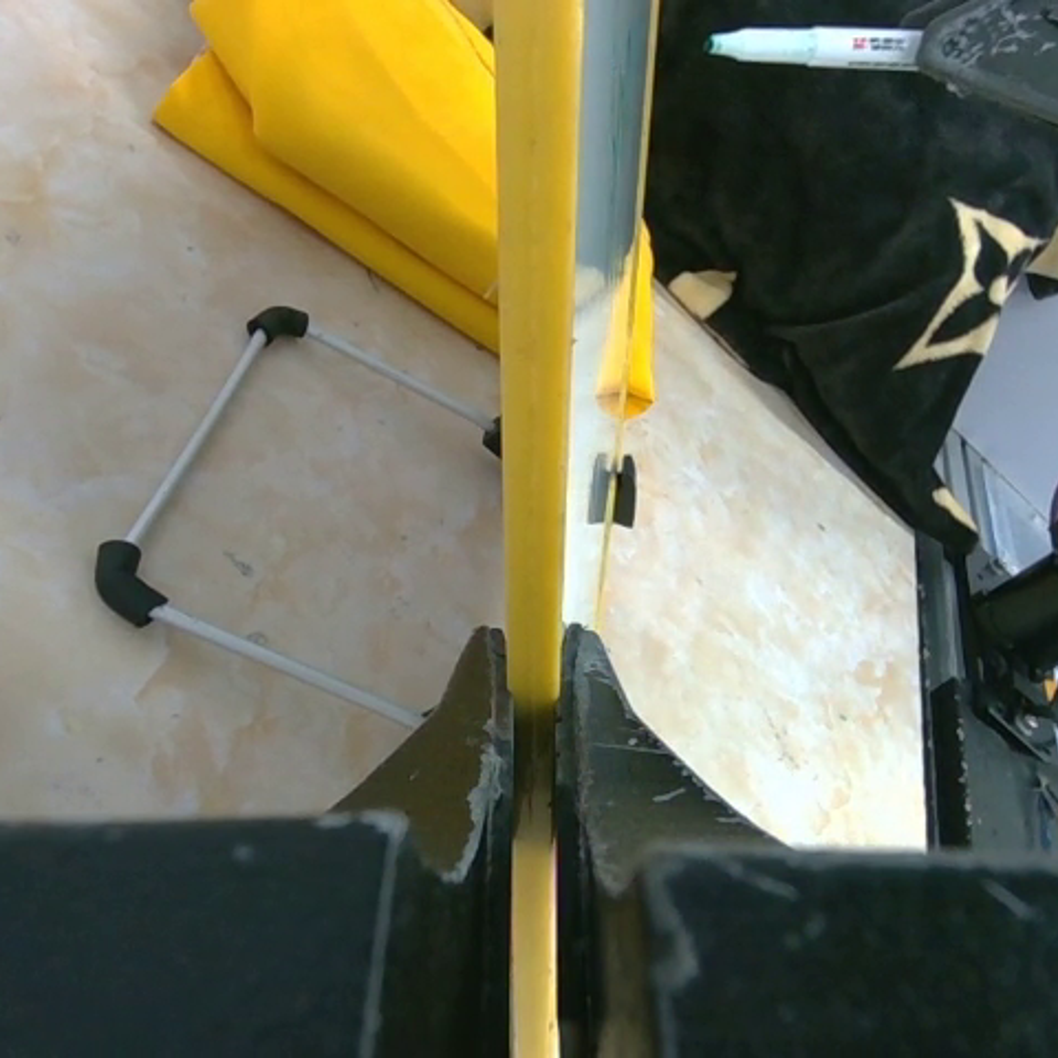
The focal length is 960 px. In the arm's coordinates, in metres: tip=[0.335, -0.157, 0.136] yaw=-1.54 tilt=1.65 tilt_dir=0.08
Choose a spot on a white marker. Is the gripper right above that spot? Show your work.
White marker: pixel (829, 45)
Spot straight below the gripper: (244, 938)
Error right in the image ≈ 0.054 m
Error up in the image ≈ 0.195 m
Image right, in the arm's axes = (cos(yaw), sin(yaw)) = (cos(-1.54), sin(-1.54)) = (0.031, -1.000)
Image up, in the arm's axes = (-sin(yaw), cos(yaw)) = (1.000, 0.031)
Move = error right × image right + error up × image up = 0.054 × (0.031, -1.000) + 0.195 × (1.000, 0.031) = (0.197, -0.048) m
New position = tip + move = (0.335, -0.157) + (0.197, -0.048) = (0.532, -0.205) m
Distance to move = √(0.197² + (-0.048)²) = 0.203 m
Lined up (within 0.02 m)? 0.203 ≥ 0.02, so no
